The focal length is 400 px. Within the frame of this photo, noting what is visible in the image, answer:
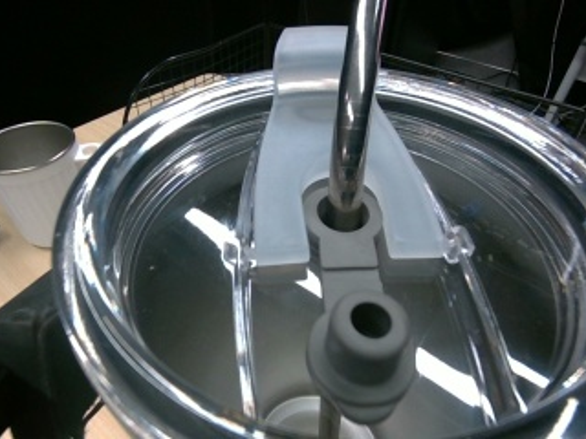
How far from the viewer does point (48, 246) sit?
0.399 metres

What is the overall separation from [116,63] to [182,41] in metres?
0.258

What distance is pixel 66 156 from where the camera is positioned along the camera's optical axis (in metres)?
0.358

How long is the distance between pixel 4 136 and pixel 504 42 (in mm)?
2256

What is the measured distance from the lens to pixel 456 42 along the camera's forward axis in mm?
2174

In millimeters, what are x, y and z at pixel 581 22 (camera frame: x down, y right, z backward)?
(-791, 1159, -1588)

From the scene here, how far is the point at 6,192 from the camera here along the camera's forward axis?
348 mm

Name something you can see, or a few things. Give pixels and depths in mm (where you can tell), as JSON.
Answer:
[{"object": "clear lid", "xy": [178, 275]}, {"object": "metal straw", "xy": [356, 101]}, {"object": "mug", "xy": [28, 178], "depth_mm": 341}]

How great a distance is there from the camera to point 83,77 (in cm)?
115.3

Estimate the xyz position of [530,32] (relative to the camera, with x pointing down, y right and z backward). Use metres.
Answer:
(-0.848, 1.070, -1.783)

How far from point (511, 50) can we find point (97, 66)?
1.914 meters

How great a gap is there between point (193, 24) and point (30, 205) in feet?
3.998

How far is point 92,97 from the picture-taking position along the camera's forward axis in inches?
47.12

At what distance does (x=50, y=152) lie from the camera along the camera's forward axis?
0.401 meters

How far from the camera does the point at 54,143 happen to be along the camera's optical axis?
0.398 m
